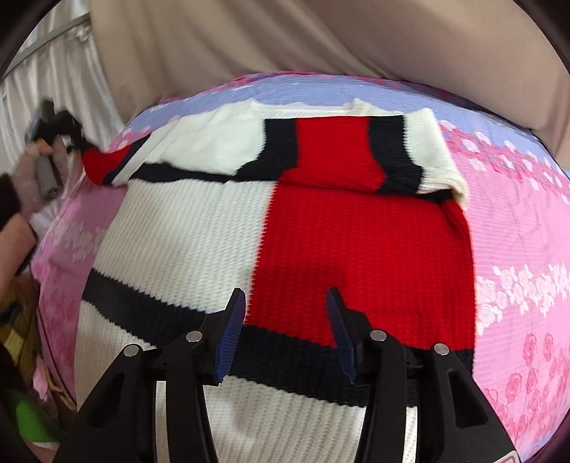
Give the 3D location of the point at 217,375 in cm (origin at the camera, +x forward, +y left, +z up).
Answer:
(6.5, 2.4, -4.8)

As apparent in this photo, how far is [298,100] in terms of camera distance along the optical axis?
36.6 cm

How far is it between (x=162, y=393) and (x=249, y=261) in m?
0.149

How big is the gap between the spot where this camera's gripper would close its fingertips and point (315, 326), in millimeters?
47

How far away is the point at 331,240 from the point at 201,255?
0.121m

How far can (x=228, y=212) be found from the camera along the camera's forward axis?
8.78 inches

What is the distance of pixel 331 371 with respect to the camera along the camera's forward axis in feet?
0.457

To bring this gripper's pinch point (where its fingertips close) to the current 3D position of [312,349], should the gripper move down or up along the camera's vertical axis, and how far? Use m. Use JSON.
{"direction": "down", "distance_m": 0.045}

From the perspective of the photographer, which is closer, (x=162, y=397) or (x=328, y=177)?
(x=162, y=397)

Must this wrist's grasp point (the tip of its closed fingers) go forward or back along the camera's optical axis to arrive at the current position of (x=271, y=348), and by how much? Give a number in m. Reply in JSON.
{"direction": "forward", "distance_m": 0.024}

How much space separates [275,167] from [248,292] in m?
0.144

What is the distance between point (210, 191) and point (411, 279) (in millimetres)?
229

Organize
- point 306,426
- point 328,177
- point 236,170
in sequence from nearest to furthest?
point 306,426 → point 328,177 → point 236,170

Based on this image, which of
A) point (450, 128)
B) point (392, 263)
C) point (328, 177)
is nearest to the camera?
point (392, 263)

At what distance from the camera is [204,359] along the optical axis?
2.72 inches

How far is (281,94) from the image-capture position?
1.269 feet

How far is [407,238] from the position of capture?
0.185 meters

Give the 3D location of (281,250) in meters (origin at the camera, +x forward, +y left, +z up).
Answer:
(0.195, 0.004, -0.010)

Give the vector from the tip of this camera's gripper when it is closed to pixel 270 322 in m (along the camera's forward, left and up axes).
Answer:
(0.035, 0.013, -0.028)

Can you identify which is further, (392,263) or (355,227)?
(355,227)

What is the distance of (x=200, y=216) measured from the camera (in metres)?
0.224

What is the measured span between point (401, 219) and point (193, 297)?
208mm

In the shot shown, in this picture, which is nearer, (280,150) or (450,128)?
(280,150)

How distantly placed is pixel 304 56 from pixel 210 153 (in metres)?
0.413

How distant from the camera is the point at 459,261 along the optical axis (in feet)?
0.535

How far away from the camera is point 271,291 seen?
17.7 cm

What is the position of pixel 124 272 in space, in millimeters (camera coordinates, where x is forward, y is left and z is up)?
(196, 180, -37)
